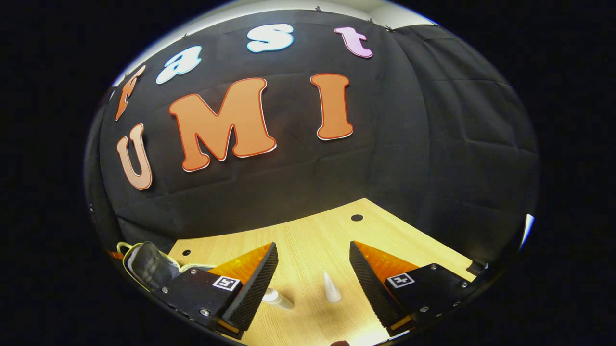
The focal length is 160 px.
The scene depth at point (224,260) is 47.8 cm.
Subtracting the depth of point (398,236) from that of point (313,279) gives -10.6 cm.
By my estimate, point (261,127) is 48.3 cm from the camera.
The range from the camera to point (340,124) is 58.2 cm.
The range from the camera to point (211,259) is 47.5 cm.
